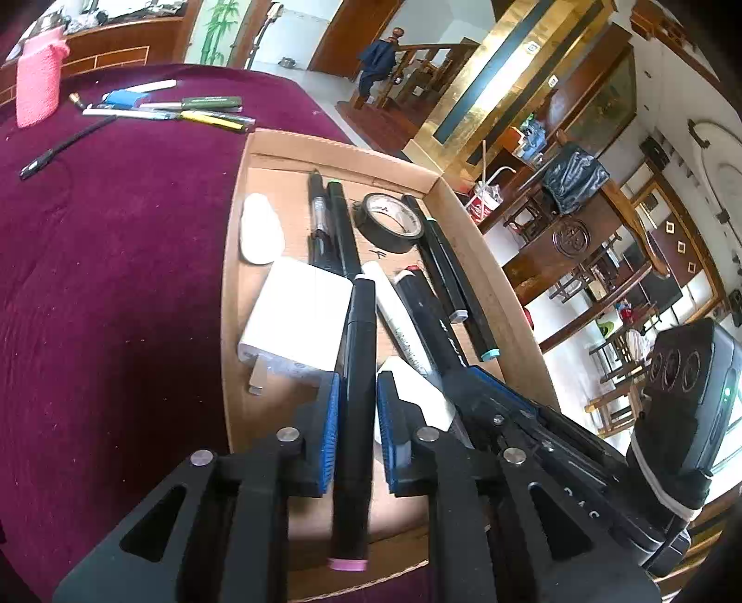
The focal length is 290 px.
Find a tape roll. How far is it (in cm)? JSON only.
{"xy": [369, 212], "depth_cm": 21.8}
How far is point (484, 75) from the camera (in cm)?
128.6
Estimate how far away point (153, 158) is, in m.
0.189
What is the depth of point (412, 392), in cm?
13.8
